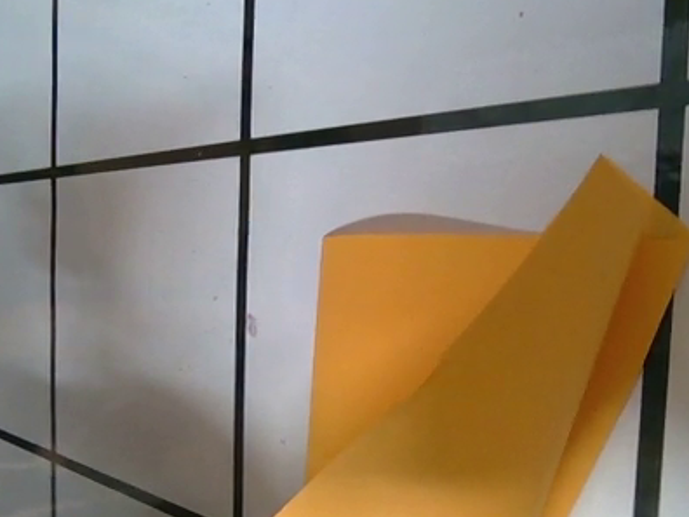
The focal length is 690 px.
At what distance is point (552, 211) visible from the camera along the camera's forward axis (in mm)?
121

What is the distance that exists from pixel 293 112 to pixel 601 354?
8.9cm

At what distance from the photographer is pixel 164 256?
195 millimetres

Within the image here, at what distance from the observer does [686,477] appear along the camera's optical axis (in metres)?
0.10

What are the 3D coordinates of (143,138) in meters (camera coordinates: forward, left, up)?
(0.203, 0.059, 0.035)

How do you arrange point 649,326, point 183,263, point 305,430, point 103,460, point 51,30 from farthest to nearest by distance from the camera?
1. point 51,30
2. point 103,460
3. point 183,263
4. point 305,430
5. point 649,326

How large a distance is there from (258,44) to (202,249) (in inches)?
2.13

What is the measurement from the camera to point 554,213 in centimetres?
12.1

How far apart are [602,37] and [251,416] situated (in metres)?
0.11

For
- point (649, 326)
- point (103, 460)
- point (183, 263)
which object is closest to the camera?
point (649, 326)

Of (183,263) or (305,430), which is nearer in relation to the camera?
(305,430)

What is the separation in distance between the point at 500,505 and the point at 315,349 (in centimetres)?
5.5

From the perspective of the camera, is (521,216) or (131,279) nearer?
(521,216)

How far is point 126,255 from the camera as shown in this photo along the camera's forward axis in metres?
0.21

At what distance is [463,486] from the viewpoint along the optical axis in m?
0.12

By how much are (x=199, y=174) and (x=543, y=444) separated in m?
0.12

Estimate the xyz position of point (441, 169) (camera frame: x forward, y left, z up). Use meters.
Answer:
(0.136, -0.019, 0.017)

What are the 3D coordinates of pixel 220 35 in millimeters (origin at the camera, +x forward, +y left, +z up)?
(181, 32, 57)

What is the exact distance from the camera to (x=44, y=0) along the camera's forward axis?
0.24m

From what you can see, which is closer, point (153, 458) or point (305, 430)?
point (305, 430)

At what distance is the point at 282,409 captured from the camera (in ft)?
0.54

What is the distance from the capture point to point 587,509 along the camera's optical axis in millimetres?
115

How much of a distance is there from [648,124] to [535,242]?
26mm
